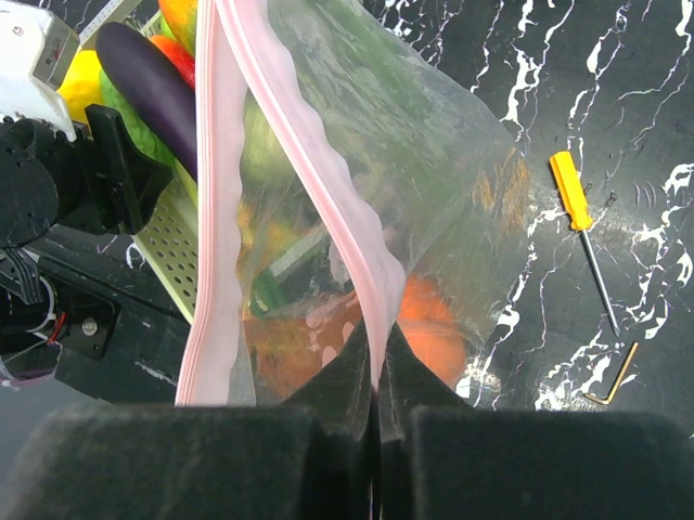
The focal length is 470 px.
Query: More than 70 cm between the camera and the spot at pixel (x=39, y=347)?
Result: no
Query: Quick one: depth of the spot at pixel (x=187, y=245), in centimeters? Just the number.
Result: 47.6
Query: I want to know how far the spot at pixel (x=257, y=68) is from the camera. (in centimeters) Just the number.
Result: 9.7
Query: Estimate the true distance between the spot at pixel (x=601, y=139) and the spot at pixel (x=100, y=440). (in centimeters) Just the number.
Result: 44.2
